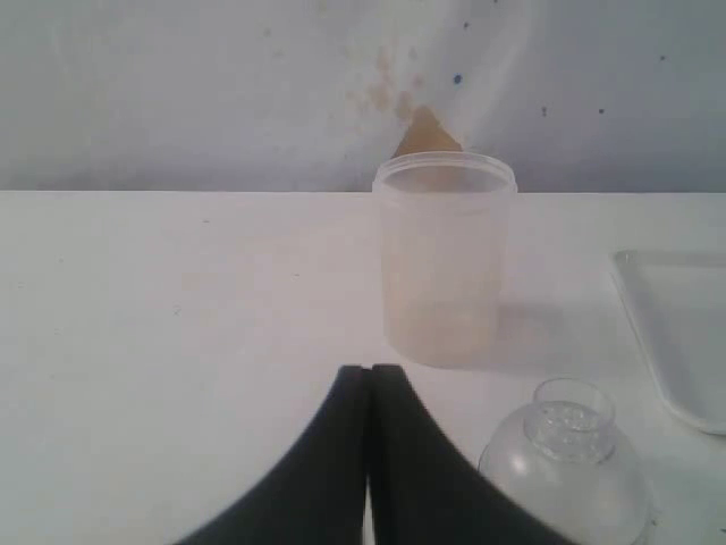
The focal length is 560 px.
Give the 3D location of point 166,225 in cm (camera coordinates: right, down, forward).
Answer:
(-22.7, -2.6, 65.3)

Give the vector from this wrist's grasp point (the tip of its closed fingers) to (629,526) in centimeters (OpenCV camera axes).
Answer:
(12.7, 10.2, 15.1)

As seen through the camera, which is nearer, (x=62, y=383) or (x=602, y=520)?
(x=602, y=520)

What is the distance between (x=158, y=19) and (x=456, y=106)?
38.5 cm

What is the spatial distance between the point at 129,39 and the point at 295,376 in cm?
52.0

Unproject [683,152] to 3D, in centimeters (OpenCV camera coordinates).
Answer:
(41.2, -12.1, 72.1)

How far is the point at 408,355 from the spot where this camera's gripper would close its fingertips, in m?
0.307

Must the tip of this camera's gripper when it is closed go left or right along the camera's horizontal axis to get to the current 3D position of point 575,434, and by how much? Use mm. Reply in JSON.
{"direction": "right", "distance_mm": 102}

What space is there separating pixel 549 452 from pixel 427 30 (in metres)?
0.547

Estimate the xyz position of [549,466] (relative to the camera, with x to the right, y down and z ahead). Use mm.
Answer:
(89, 103, 265)

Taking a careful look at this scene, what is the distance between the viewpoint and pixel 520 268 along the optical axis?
0.534m

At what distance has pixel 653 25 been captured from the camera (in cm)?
65.3

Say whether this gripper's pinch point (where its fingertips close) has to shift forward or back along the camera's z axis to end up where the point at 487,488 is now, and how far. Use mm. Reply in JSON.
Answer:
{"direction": "back", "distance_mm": 46}

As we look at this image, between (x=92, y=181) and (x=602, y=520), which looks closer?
(x=602, y=520)

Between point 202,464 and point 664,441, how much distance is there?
28.0 centimetres

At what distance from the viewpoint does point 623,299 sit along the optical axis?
474mm

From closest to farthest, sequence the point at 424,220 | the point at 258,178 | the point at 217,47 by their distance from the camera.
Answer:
1. the point at 424,220
2. the point at 217,47
3. the point at 258,178

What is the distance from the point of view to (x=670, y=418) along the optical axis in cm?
35.6

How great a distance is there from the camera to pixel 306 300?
50.0 centimetres

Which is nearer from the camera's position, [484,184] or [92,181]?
[484,184]

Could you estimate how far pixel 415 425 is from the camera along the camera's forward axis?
0.293 feet

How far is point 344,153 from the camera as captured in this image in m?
0.762

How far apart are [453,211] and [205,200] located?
0.452 m

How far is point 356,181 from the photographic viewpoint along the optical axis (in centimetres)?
78.1

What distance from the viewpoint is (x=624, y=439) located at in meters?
0.338

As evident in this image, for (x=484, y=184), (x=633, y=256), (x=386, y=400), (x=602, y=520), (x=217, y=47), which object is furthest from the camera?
(x=217, y=47)

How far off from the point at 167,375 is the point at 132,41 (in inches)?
18.79
